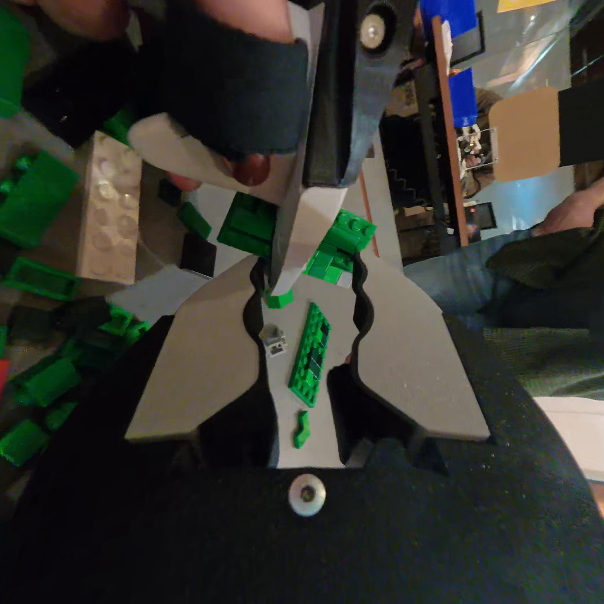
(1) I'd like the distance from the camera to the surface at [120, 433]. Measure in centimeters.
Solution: Approx. 6.6 centimeters
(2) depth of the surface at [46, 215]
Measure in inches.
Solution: Approx. 3.2 inches
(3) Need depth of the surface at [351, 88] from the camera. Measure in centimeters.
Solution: Approx. 6.8 centimeters
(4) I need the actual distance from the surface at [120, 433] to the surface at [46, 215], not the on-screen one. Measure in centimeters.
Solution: Approx. 6.0 centimeters
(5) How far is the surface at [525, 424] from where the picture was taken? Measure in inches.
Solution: Approx. 2.5 inches
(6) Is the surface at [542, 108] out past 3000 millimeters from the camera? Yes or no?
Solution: No
